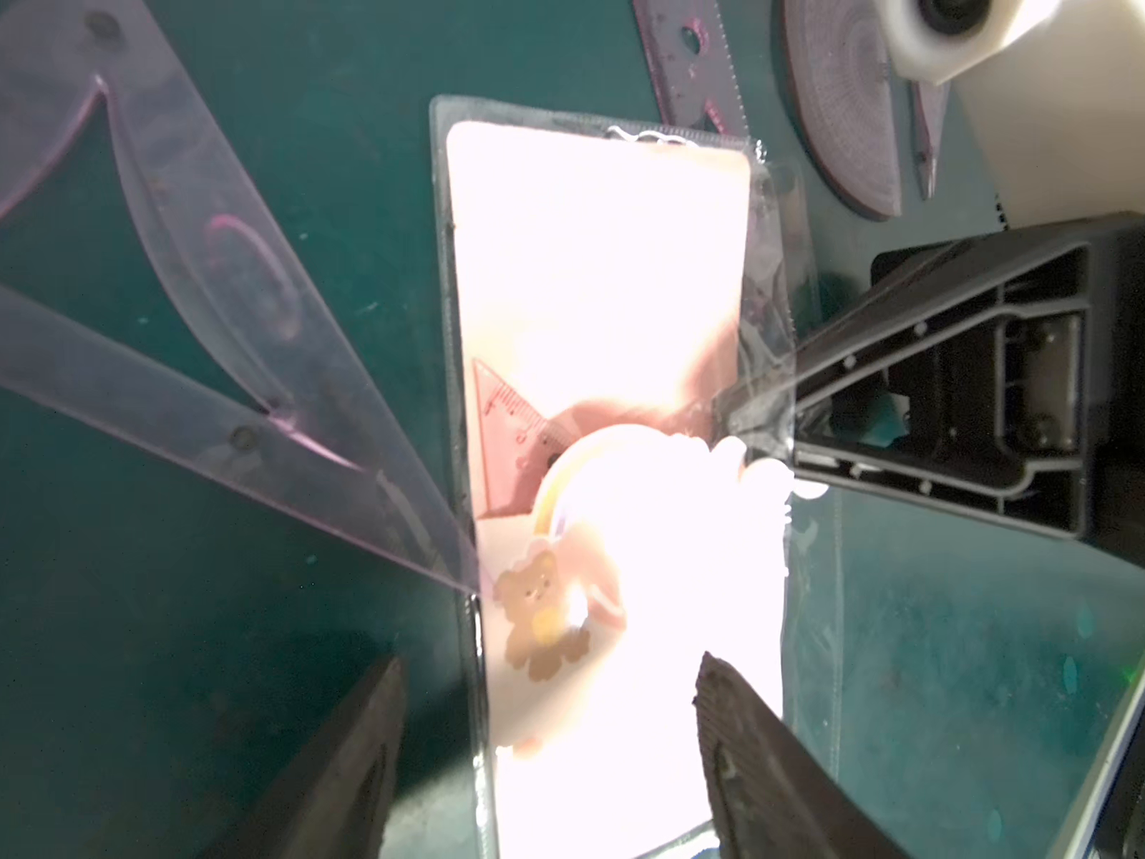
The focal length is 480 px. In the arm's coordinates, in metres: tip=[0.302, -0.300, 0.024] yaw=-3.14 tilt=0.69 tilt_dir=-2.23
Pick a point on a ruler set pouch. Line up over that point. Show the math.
Ruler set pouch: pixel (618, 273)
Where the gripper would land: (532, 669)
Offset right in the image ≈ 0.023 m
Offset up in the image ≈ 0.086 m
Image right, in the arm's axes = (cos(yaw), sin(yaw)) = (cos(-3.14), sin(-3.14)) = (-1.000, -0.002)
Image up, in the arm's axes = (-sin(yaw), cos(yaw)) = (0.002, -1.000)
Move = offset right * image right + offset up * image up = 0.023 * (-1.000, -0.002) + 0.086 * (0.002, -1.000) = (-0.023, -0.086) m
Target = tip + move = (0.302, -0.300) + (-0.023, -0.086) = (0.279, -0.386) m
Distance to move = sqrt((-0.023)^2 + (-0.086)^2) = 0.089 m
Lined up before the move (within 0.02 m)? 0.089 >= 0.02, so no
